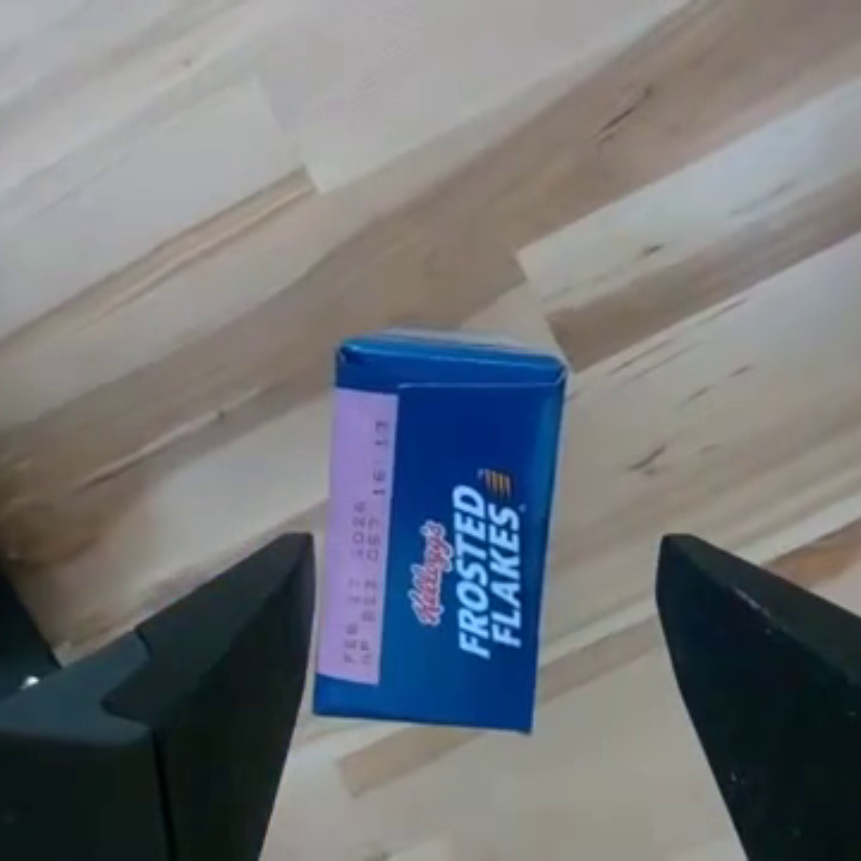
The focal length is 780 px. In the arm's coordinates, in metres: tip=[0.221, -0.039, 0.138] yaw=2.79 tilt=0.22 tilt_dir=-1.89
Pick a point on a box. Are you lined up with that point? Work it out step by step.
Box: at (450, 402)
Going straight down, the gripper lands at: (483, 517)
Offset right in the image ≈ -0.005 m
Offset up in the image ≈ 0.020 m
Image right, in the arm's axes = (cos(yaw), sin(yaw)) = (cos(2.79), sin(2.79)) = (-0.939, 0.344)
Image up, in the arm's axes = (-sin(yaw), cos(yaw)) = (-0.344, -0.939)
Move = offset right * image right + offset up * image up = -0.005 * (-0.939, 0.344) + 0.020 * (-0.344, -0.939) = (-0.002, -0.020) m
Goal = tip + move = (0.221, -0.039) + (-0.002, -0.020) = (0.219, -0.059) m
Length of the move = sqrt((-0.002)^2 + (-0.020)^2) = 0.02010 m
Lined up (within 0.02 m)? 0.02010 >= 0.02, so no
